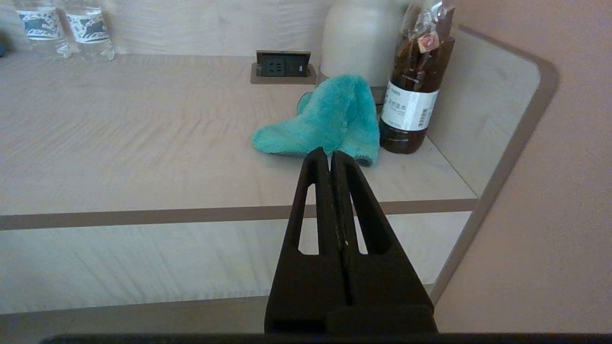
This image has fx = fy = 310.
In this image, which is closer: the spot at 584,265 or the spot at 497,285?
The spot at 584,265.
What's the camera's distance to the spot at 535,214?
About 307 mm.
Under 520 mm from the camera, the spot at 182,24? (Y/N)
N.
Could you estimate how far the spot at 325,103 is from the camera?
About 389 mm.
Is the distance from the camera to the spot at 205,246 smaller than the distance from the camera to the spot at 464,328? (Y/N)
Y.
